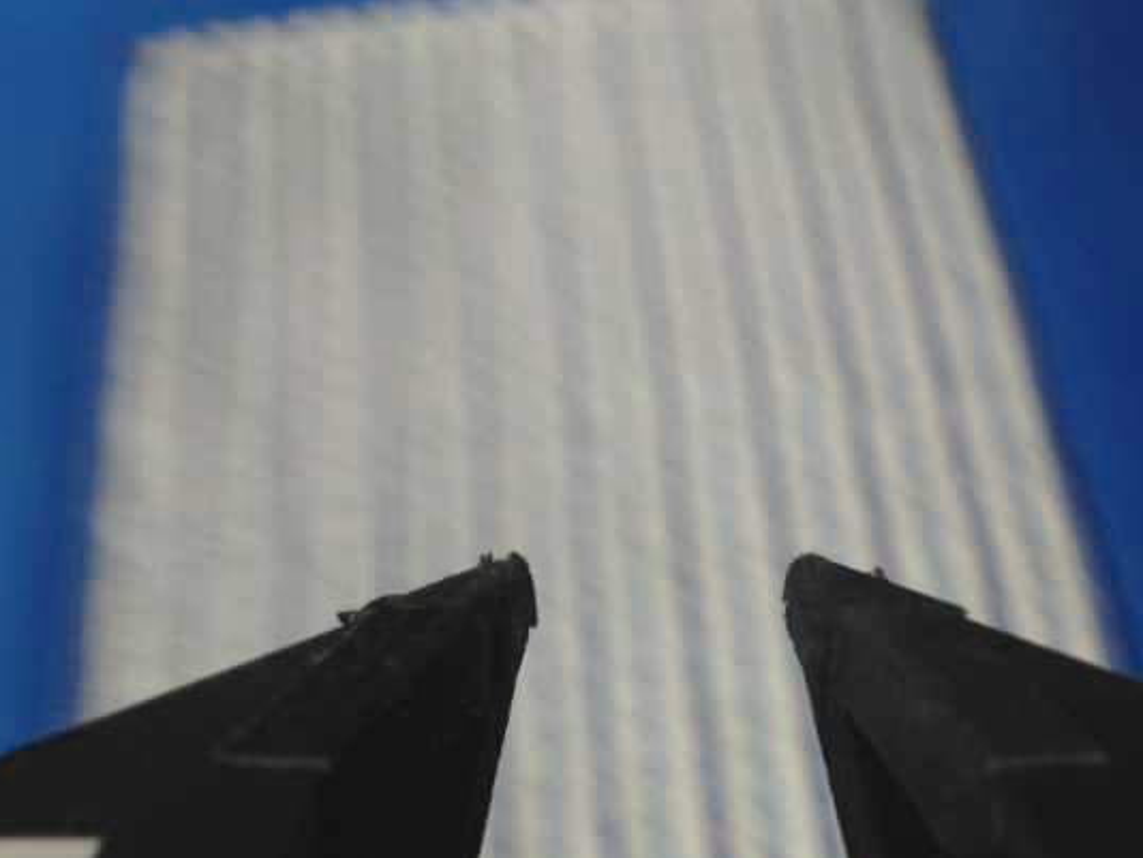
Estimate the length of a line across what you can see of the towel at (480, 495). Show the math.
Actual span ≈ 27.8 cm
Edges: (99, 495), (1064, 495)
Span in the image = 1064 − 99 = 965 px
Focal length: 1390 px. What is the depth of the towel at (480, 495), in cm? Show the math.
Distance from the camera = focal length × actual span / span in the image = 1390 × 27.8 / 965 = 40.0 cm
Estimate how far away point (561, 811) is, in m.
0.353
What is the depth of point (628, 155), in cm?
46.6
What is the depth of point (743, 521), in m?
0.394
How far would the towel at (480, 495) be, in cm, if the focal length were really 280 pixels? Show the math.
Distance from the camera = focal length × actual span / span in the image = 280 × 27.8 / 965 = 8.1 cm
